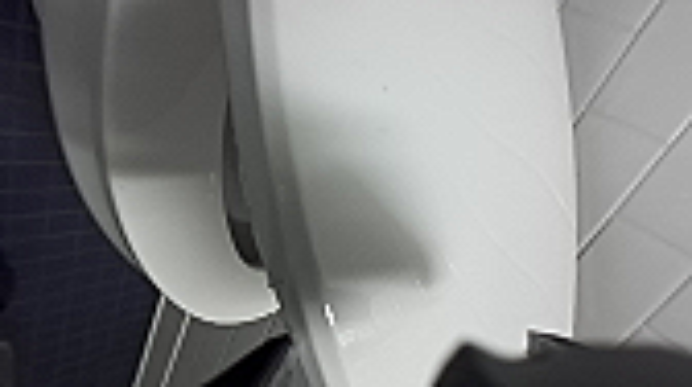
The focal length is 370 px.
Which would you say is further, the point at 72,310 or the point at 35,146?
the point at 72,310

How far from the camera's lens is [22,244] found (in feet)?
2.086

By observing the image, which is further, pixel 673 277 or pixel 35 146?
pixel 35 146

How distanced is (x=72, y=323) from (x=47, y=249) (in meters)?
0.214

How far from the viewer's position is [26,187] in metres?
0.593

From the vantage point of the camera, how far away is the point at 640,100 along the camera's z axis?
0.381 meters

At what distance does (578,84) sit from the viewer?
41.1 centimetres

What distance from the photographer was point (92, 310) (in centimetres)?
80.9

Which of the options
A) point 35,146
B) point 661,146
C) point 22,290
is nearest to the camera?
point 661,146

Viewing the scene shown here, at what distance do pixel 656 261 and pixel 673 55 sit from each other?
0.209 m

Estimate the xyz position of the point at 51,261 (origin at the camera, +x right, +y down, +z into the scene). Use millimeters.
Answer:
(-543, 109, 687)

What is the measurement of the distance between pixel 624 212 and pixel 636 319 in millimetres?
111

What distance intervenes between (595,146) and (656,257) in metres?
0.132

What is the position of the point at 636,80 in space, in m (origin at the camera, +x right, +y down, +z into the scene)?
(0.308, -0.129, 0.383)

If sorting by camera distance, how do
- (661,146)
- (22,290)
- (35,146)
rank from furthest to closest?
(22,290), (35,146), (661,146)

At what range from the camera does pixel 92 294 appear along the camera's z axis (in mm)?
788

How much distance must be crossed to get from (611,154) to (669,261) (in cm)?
12.4

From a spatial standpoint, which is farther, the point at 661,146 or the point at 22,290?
the point at 22,290

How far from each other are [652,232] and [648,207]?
0.027m

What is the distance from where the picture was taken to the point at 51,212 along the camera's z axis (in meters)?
0.638

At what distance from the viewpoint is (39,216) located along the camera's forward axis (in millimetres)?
630

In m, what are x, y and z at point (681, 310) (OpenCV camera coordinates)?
(0.343, 0.109, 0.370)

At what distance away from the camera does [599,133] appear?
1.327 ft
